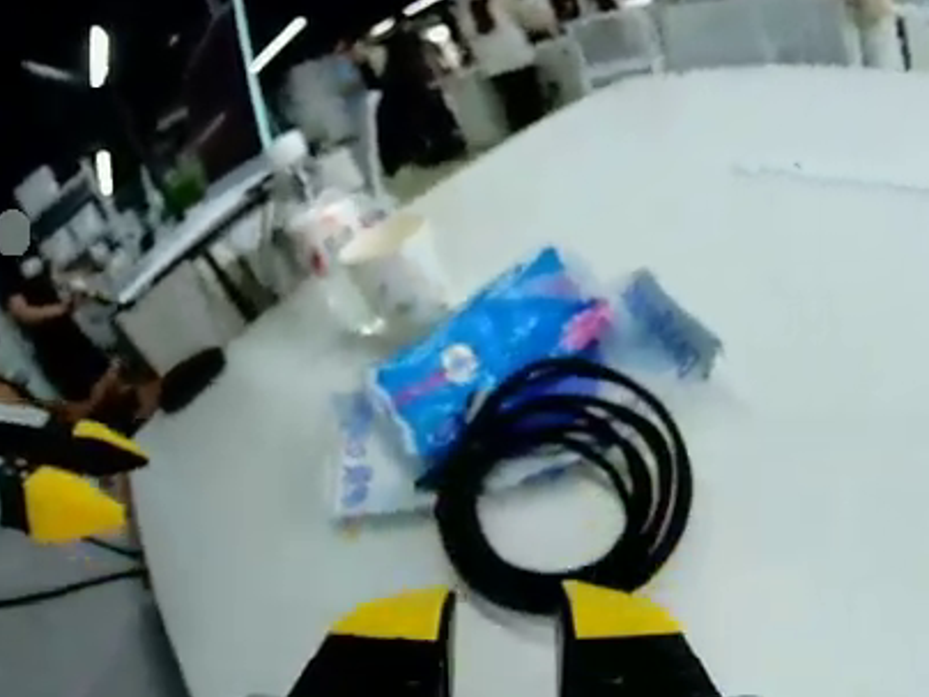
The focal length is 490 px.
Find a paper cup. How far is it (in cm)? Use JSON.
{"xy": [392, 261], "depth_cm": 30.2}
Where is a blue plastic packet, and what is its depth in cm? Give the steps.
Position in the image: (536, 311)
Edges: (393, 420), (583, 286)
Apparent size = sqrt((583 - 393)^2 + (420 - 286)^2) = 232 px
Physical size ≈ 12.9 cm
Distance from the camera = focal length * physical size / apparent size = 490 * 12.9 / 232 = 27.2 cm
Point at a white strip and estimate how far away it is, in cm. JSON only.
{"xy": [295, 26], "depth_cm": 340.3}
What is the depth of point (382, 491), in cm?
23.7
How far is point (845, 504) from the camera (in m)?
0.15
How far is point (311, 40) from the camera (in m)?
3.50
